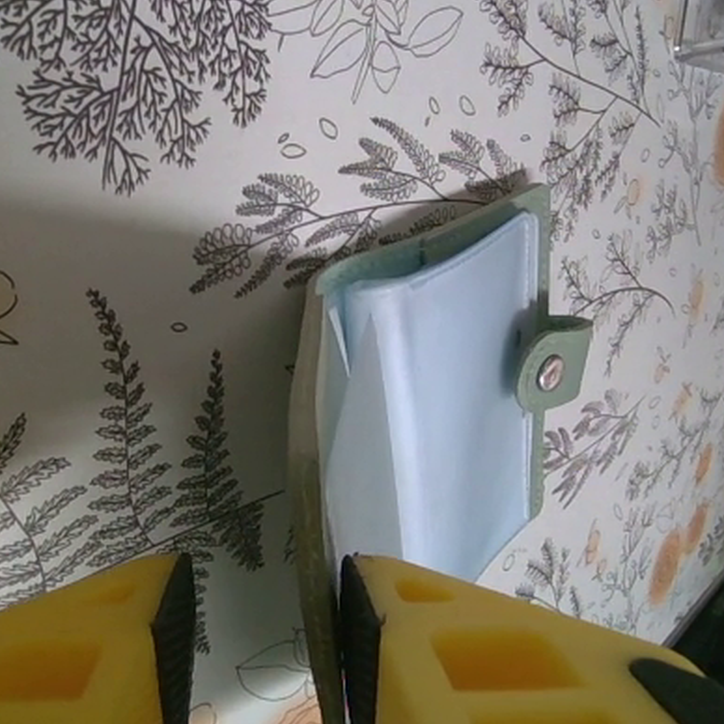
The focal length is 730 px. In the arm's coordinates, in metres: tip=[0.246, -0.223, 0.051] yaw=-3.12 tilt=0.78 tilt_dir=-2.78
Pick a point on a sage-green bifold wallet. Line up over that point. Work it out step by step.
Sage-green bifold wallet: pixel (431, 366)
Going straight down, the gripper lands at: (268, 588)
Error right in the image ≈ 0.072 m
Error up in the image ≈ 0.009 m
Image right, in the arm's axes = (cos(yaw), sin(yaw)) = (cos(-3.12), sin(-3.12)) = (-1.000, -0.022)
Image up, in the arm's axes = (-sin(yaw), cos(yaw)) = (0.022, -1.000)
Move = error right × image right + error up × image up = 0.072 × (-1.000, -0.022) + 0.009 × (0.022, -1.000) = (-0.072, -0.011) m
Goal = tip + move = (0.246, -0.223) + (-0.072, -0.011) = (0.174, -0.234) m
Length of the move = √((-0.072)² + (-0.011)²) = 0.073 m
Lined up before moving (within 0.02 m)? 0.073 ≥ 0.02, so no
